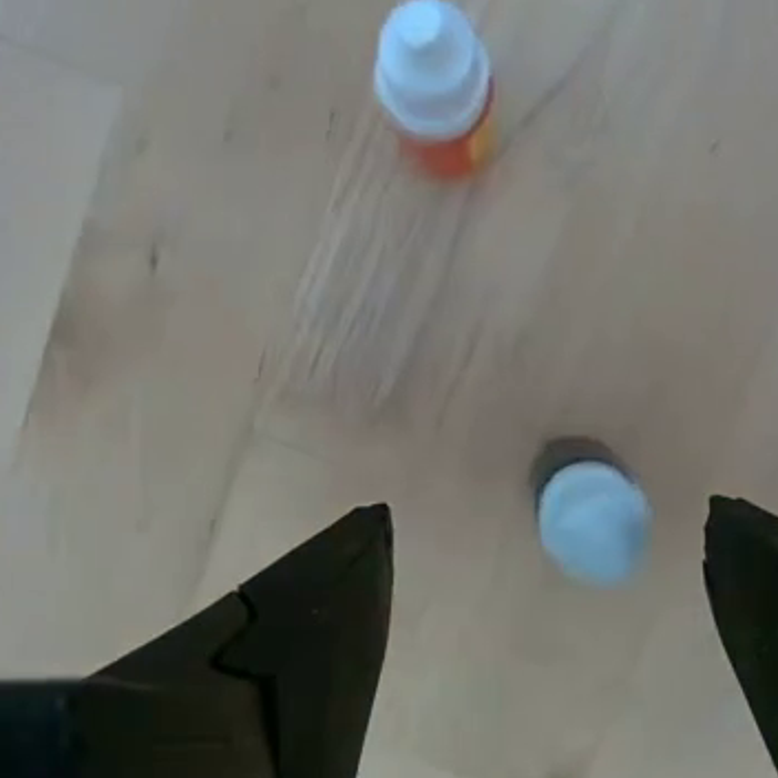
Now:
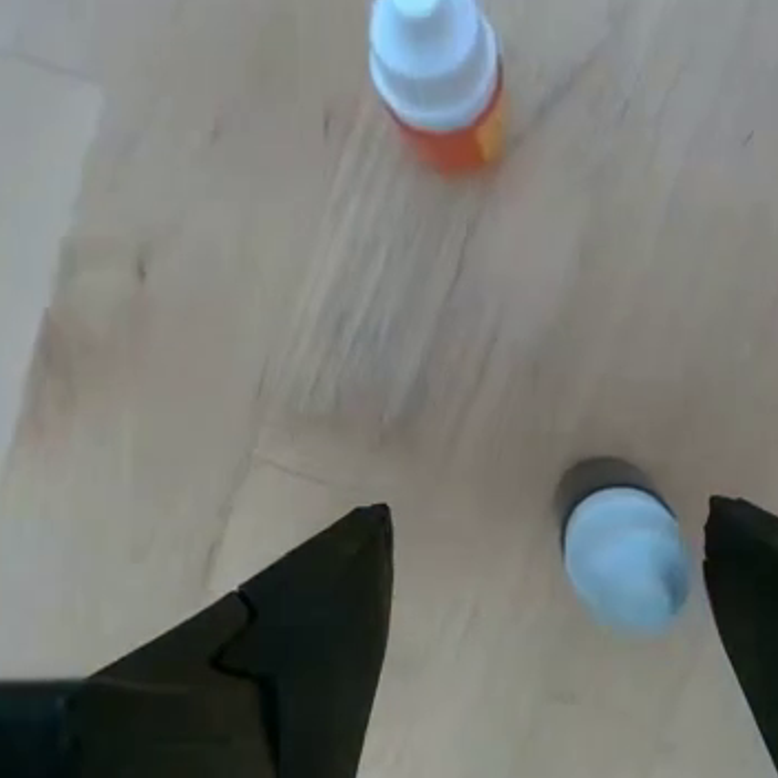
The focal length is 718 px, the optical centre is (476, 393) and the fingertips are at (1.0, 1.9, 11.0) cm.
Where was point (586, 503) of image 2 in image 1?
[558, 475]
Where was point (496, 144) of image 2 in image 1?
[484, 152]
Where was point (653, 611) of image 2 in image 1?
[616, 563]
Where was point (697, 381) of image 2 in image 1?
[658, 367]
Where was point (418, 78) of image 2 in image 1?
[418, 95]
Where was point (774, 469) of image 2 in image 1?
[725, 448]
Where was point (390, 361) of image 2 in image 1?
[383, 345]
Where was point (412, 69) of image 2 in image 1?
[412, 87]
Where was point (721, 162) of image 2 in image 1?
[689, 168]
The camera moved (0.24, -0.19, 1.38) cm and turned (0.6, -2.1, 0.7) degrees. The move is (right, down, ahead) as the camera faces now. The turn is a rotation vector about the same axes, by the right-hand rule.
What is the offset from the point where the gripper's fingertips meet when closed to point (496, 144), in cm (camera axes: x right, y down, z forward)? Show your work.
Same point in image 1: (484, 152)
Lens distortion: small
Corrected for the turn = (484, 152) rotated by (-0.6, 2.1, -0.7) degrees = (507, 160)
Disparity in y = 160 − 144 = 16 px
Pixels from centre = 160 − 393 = -233 px
Depth = (focal length × move down − pixels from centre × move ahead) / disparity = (718 × (-0.19) − (-233) × 1.38) / 16 = (-136.42 − (-321.54)) / 16 = 185.12 / 16 = 11.6 cm
Right of the camera = (x − centre x) × depth / focal length = (496 − 476) × 11.6 / 718 = 0.3 cm
Down from the camera = (y − centre y) × depth / focal length = (144 − 393) × 11.6 / 718 = -4.0 cm
From the fingertips = (right, down, depth) − fingertips = (0.3, -4.0, 11.6) − (1.0, 1.9, 11.0) = (-0.7, -5.9, 0.6) cm
Is that point where the fingertips would close? no
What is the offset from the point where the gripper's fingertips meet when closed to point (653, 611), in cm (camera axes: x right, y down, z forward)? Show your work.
Same point in image 1: (616, 563)
Lens distortion: small
Corrected for the turn = (616, 563) rotated by (-0.6, 2.1, -0.7) degrees = (646, 570)
Disparity in y = 570 − 611 = -41 px
Pixels from centre = 570 − 393 = 177 px
Depth = (focal length × move down − pixels from centre × move ahead) / disparity = (718 × (-0.19) − 177 × 1.38) / (-41) = (-136.42 − 244.26) / (-41) = -380.68 / (-41) = 9.3 cm
Right of the camera = (x − centre x) × depth / focal length = (653 − 476) × 9.3 / 718 = 2.3 cm
Down from the camera = (y − centre y) × depth / focal length = (611 − 393) × 9.3 / 718 = 2.8 cm
From the fingertips = (right, down, depth) − fingertips = (2.3, 2.8, 9.3) − (1.0, 1.9, 11.0) = (1.3, 0.9, -1.7) cm
Is that point where the fingertips would close? yes
